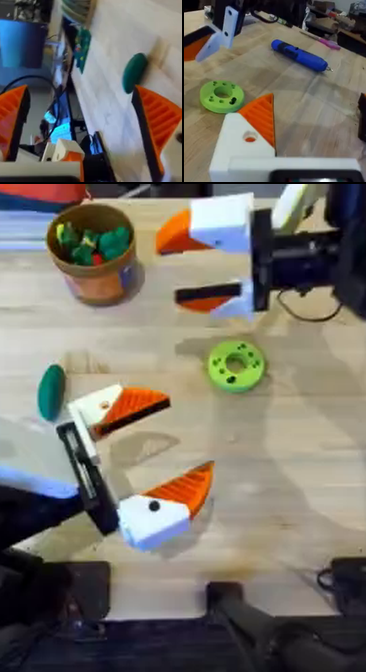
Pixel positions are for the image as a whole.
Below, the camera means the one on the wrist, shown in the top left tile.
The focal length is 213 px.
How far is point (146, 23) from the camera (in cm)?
42.4
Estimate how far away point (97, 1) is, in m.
0.74
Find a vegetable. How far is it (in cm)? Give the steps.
Location: (134, 72)
Endpoints: (125, 92), (141, 53)
Size in the image = sqrt((141 - 125)^2 + (92 - 53)^2) = 42 px
Actual size ≈ 8.4 cm
Distance = focal length * actual size / size in the image = 213 * 8.4 / 42 = 42.6 cm
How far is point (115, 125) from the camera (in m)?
0.53
